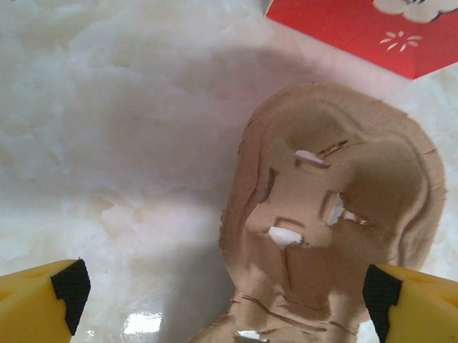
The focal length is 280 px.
[request] Within 4 cm, is the end effector aimed at the tray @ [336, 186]? True or false?
[reply] false
[request] Lining up with the bag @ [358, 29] — what's the left/right and up/down move for the gripper?
[reply] 7.2 cm right / 7.6 cm up
[request] Along the approach direction, how far is the bag past the fingertips?
[reply] ~10.3 cm
